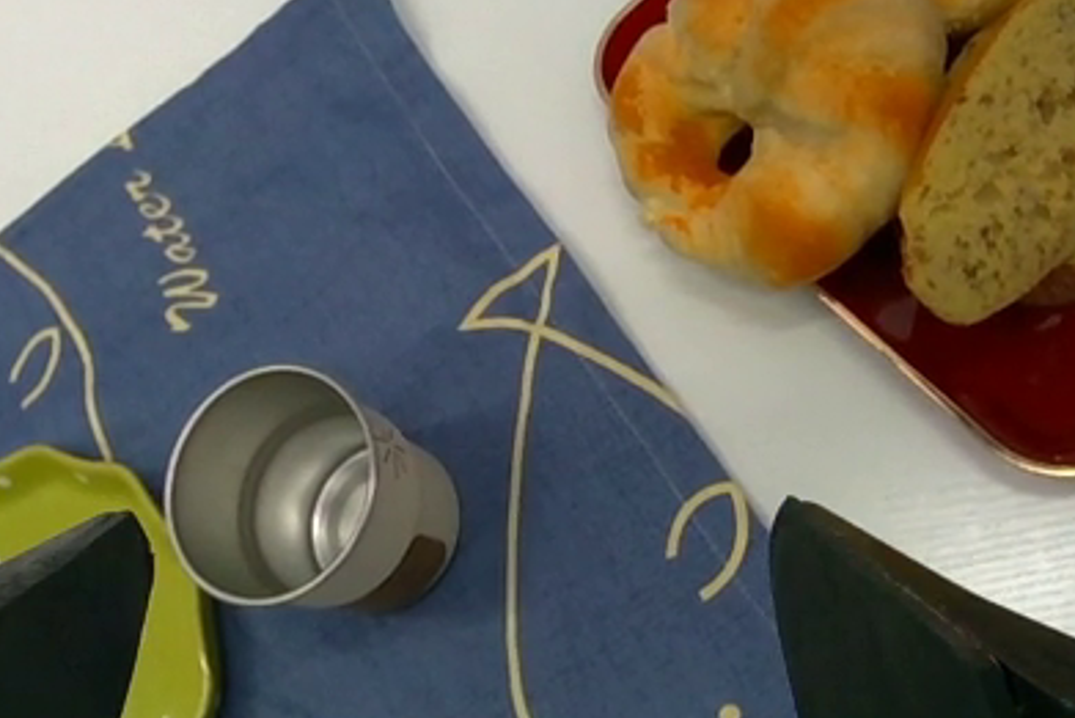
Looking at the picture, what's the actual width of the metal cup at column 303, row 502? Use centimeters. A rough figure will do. approximately 10 cm
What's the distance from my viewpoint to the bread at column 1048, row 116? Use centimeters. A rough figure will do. approximately 32 cm
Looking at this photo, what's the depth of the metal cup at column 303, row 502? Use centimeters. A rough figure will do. approximately 40 cm
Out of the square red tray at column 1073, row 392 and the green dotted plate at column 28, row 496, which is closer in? the square red tray
